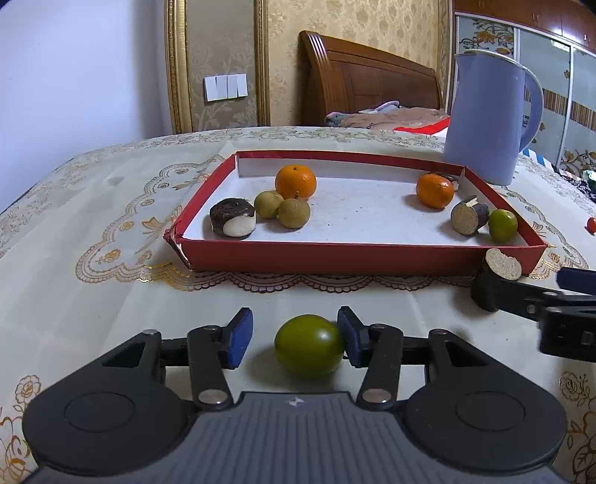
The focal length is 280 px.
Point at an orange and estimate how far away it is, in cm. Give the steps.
Pixel: (294, 180)
Edges: (275, 181), (316, 181)
Size in the image = 316 - 275 = 41 px
Real size: about 4.2 cm
Depth = focal length * real size / size in the image = 280 * 4.2 / 41 = 28.7 cm
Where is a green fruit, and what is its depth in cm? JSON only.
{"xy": [309, 345], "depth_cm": 11.6}
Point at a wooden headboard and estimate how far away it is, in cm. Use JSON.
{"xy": [350, 77], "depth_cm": 118.9}
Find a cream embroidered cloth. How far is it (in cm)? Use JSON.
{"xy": [89, 273], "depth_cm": 19.8}
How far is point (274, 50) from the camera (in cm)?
94.7
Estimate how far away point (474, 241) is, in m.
0.235
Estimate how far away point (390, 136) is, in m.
0.570
